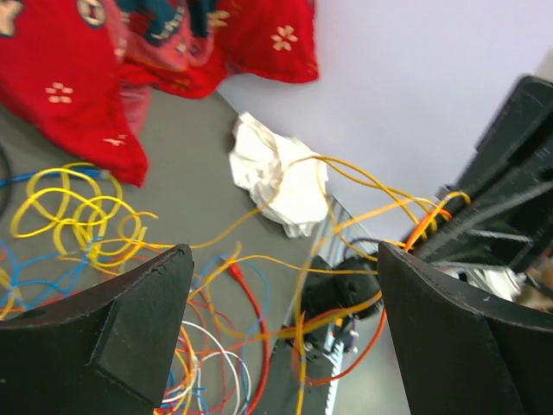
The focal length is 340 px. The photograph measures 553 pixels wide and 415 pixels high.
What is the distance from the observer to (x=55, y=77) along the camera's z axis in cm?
36.7

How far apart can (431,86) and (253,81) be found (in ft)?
1.186

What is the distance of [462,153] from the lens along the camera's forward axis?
68.3 cm

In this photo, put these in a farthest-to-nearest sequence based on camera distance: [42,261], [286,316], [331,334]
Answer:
[331,334] → [286,316] → [42,261]

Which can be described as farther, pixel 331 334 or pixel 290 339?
pixel 331 334

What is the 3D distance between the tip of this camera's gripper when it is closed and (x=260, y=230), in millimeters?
437

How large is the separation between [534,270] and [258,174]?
476 mm

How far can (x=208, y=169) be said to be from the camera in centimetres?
56.9

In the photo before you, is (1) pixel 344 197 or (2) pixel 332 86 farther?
(1) pixel 344 197

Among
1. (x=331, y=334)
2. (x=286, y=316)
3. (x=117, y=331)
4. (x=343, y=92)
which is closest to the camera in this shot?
(x=117, y=331)

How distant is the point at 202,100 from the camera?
657mm

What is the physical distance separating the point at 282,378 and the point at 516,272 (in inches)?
13.85

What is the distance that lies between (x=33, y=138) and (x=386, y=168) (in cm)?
63.5

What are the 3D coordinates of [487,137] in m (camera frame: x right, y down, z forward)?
(0.119, -0.041, 0.193)

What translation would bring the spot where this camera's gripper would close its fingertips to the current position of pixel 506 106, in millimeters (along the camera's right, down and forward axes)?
(128, -77, 41)

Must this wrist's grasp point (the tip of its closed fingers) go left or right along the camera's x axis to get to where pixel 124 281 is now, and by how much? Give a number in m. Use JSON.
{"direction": "left", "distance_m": 0.047}

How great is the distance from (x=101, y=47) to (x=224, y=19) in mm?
249

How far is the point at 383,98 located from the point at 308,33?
195mm

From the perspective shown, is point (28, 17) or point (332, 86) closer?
point (28, 17)

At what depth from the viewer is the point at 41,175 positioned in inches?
14.64

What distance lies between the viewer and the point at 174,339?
0.126 metres

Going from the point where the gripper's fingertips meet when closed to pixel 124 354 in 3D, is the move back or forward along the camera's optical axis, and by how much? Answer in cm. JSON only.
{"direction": "back", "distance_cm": 6.1}

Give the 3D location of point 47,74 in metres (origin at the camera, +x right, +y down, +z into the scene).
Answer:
(-0.253, -0.144, 0.360)

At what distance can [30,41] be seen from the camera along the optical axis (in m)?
0.348

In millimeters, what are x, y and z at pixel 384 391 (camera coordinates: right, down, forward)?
(186, 328, 599)

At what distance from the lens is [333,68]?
674 millimetres

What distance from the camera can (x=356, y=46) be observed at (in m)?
0.641
